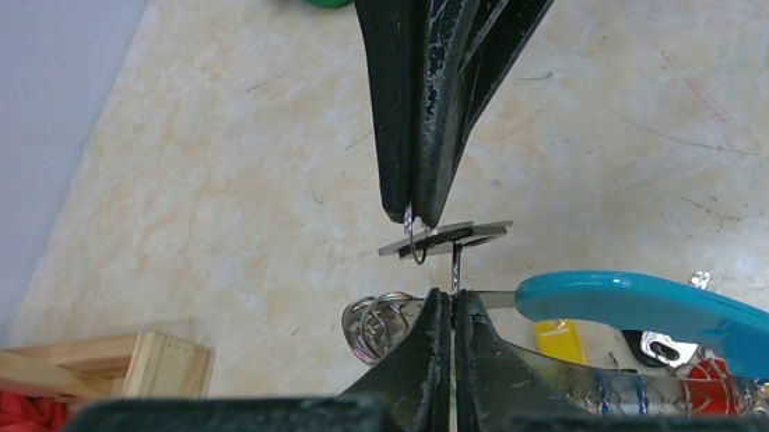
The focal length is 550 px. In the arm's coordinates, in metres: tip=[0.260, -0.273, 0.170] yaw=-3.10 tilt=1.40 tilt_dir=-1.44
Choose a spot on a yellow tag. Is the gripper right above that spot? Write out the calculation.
Yellow tag: pixel (555, 336)
Going straight down, the gripper lands at: (605, 408)
Gap right in the picture ≈ -0.019 m
Gap up in the picture ≈ 0.039 m
Picture right, in the arm's axes = (cos(yaw), sin(yaw)) = (cos(-3.10), sin(-3.10)) = (-0.999, -0.042)
Picture up, in the arm's axes = (-sin(yaw), cos(yaw)) = (0.042, -0.999)
Move = gap right × picture right + gap up × picture up = -0.019 × (-0.999, -0.042) + 0.039 × (0.042, -0.999) = (0.021, -0.038) m
Target = tip + move = (0.260, -0.273) + (0.021, -0.038) = (0.281, -0.311) m
Distance to move = √(0.021² + (-0.038)²) = 0.043 m
Lined up (within 0.02 m)? 0.043 ≥ 0.02, so no
